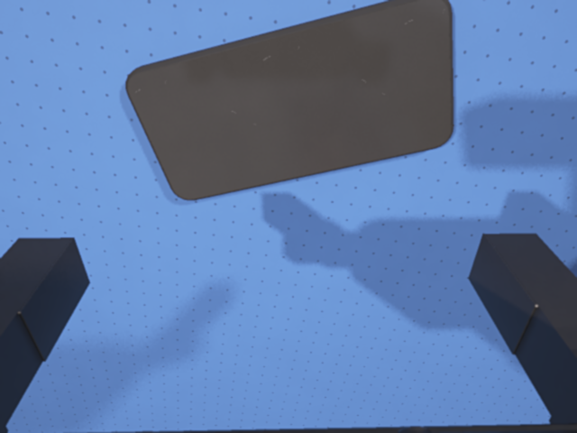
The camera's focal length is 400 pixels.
pixel (73, 192) left or right of hand ... Left.
nearest to tool tip (pixel (181, 416) vs the phone) ... The phone.
forward end effector travel left to pixel (73, 192) ... 4.3 inches.
